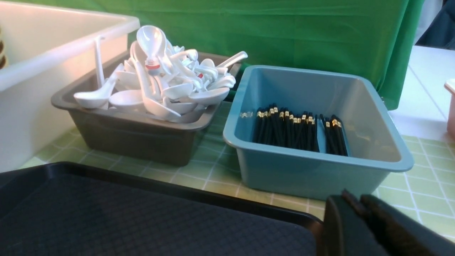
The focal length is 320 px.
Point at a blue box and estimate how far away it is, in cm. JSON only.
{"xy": [310, 174], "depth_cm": 41.0}
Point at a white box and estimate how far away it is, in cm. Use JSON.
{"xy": [49, 33], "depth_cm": 71.9}
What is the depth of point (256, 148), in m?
0.389
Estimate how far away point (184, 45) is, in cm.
70.7
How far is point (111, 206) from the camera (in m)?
0.412
